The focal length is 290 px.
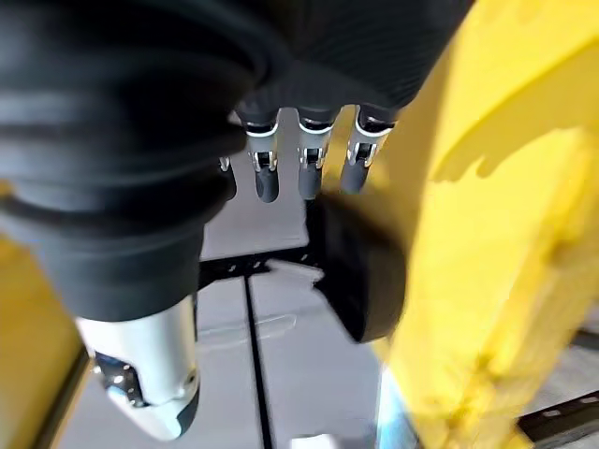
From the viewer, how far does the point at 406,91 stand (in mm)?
78

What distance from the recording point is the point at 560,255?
0.538ft

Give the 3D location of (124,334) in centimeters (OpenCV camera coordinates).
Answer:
(-3.6, 2.2, 6.7)

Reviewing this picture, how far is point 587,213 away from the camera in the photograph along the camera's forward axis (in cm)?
15.0

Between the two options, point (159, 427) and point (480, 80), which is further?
point (480, 80)

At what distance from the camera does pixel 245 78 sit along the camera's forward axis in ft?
0.18

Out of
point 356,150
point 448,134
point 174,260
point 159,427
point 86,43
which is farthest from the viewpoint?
point 448,134

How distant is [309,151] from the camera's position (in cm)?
15.9

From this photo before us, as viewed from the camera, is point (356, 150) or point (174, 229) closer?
point (174, 229)

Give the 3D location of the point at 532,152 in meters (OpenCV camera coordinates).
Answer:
(0.137, -0.048, 0.163)

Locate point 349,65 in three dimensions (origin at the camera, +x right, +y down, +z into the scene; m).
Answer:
(0.014, -0.039, 0.066)

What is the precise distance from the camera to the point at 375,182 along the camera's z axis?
0.34m

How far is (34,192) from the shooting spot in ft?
0.16

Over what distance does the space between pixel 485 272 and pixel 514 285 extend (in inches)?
0.90

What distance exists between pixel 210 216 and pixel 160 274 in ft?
0.05

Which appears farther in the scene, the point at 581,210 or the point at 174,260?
the point at 581,210

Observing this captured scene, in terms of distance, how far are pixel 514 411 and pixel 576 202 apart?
0.658ft

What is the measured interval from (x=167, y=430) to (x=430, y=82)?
10.64 inches

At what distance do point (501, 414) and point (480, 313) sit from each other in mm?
102

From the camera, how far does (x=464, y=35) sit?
190 millimetres

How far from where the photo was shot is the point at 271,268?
2.278ft

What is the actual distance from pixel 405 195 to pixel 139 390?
0.28m

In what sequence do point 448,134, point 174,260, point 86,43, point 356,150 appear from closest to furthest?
1. point 86,43
2. point 174,260
3. point 356,150
4. point 448,134
